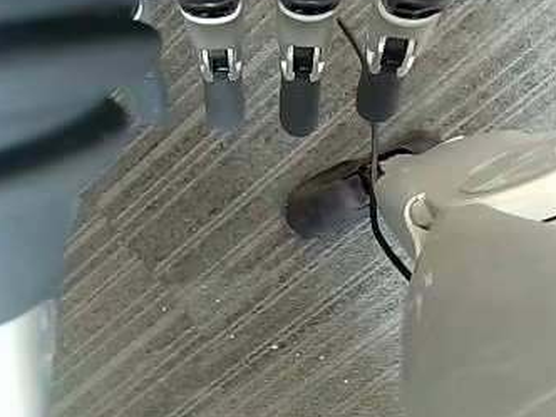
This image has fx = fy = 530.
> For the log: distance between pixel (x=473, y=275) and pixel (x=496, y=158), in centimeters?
around 13.2 centimeters
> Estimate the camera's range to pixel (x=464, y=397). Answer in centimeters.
around 12.5 centimeters
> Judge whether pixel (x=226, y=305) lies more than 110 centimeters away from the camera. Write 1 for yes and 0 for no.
0
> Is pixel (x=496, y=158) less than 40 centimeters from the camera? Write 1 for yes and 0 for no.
1
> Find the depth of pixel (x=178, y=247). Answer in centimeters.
around 64.2 centimeters
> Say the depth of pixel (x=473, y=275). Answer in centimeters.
around 17.5 centimeters
